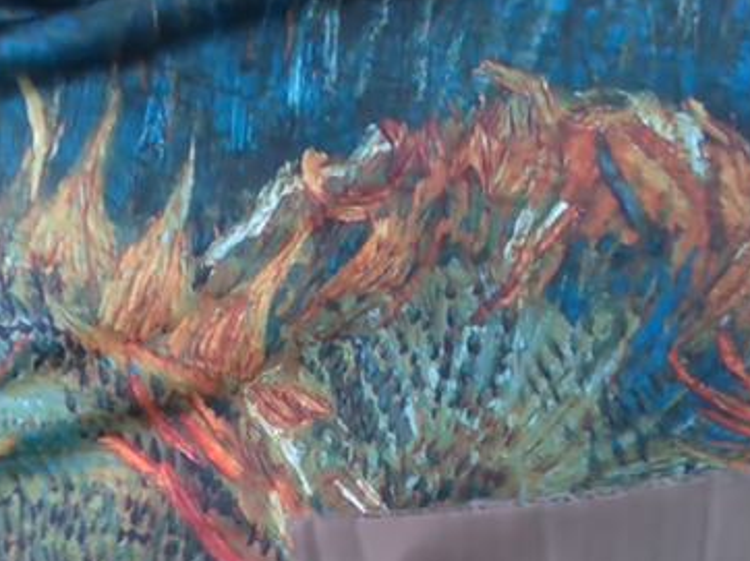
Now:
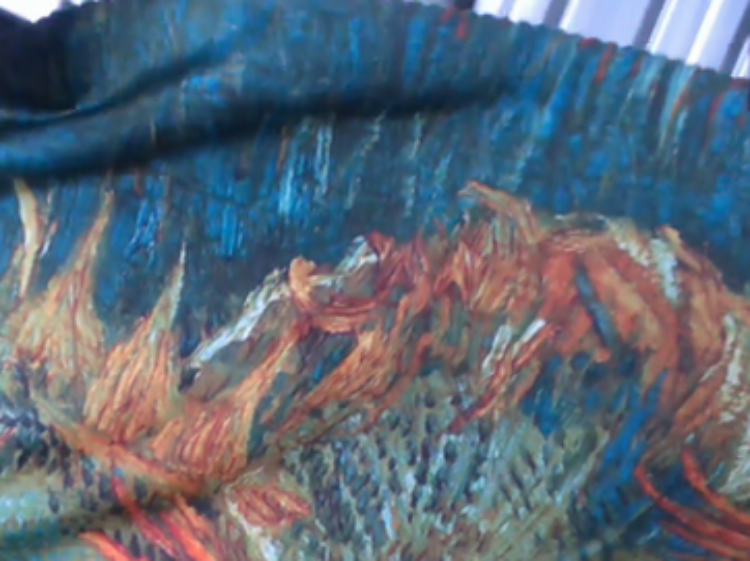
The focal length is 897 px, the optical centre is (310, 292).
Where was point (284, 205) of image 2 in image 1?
[294, 96]
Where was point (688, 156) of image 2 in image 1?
[710, 24]
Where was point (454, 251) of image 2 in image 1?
[470, 134]
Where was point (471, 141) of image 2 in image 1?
[483, 19]
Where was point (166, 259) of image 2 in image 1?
[176, 157]
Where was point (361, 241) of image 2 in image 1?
[374, 129]
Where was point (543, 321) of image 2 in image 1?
[566, 204]
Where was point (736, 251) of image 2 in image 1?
out of view
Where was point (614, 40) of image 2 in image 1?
out of view
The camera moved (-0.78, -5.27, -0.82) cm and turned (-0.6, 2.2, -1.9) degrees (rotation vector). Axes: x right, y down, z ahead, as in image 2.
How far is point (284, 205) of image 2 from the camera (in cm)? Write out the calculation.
In image 1: (294, 96)
Lens distortion: small
Corrected for the turn = (294, 96) rotated by (0.6, -2.2, 1.9) degrees = (266, 85)
Disparity in y = 85 - 205 = -120 px
Pixels from centre = 85 - 292 = -207 px
Depth = (focal length · move down - pixels from centre · move ahead) / disparity = (897 · (-5.27) - (-207) · (-0.82)) / (-120) = (-4727.19 - 169.74) / (-120) = -4896.93 / (-120) = 40.8 cm
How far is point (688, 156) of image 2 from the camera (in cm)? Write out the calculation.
In image 1: (710, 24)
Lens distortion: too large to triangulate
Depth by eye ≈ 40.4 cm
